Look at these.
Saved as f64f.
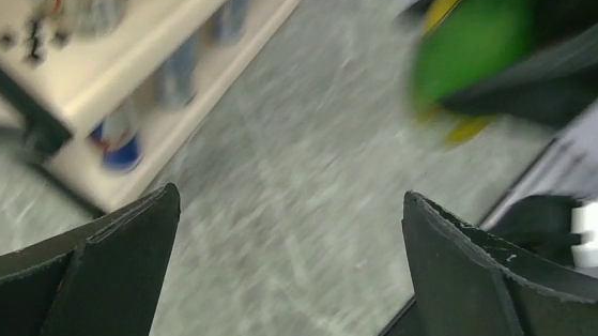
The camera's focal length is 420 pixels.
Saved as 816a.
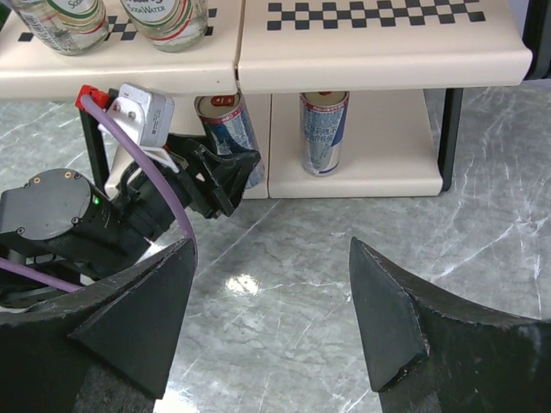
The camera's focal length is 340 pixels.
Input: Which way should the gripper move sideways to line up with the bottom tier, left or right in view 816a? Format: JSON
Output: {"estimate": "right"}
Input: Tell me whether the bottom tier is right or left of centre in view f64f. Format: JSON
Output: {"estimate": "left"}
